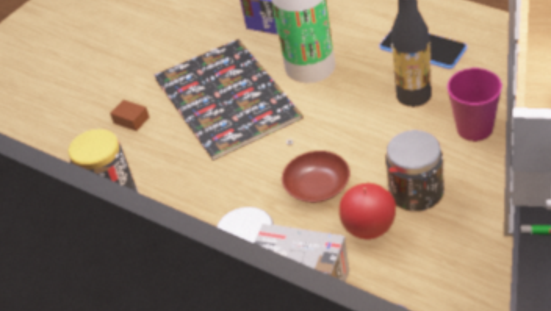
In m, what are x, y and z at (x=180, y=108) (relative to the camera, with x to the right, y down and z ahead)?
(-0.154, -0.078, 1.658)

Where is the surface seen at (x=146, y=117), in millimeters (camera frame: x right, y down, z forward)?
(-210, -62, 1660)

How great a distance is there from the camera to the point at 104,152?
4.673 feet

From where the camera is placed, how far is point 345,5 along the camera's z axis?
180.7 cm

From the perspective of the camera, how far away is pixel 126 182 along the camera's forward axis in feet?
4.817

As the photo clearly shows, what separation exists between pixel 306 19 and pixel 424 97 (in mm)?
230

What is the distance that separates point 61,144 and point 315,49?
1.438ft

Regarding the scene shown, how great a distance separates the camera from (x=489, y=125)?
1.496 metres

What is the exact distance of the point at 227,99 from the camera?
1.657 meters

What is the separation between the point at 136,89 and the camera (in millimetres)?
1723

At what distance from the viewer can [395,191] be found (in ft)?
4.667

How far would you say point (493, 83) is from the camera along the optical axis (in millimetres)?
1494

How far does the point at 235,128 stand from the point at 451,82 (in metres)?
0.358
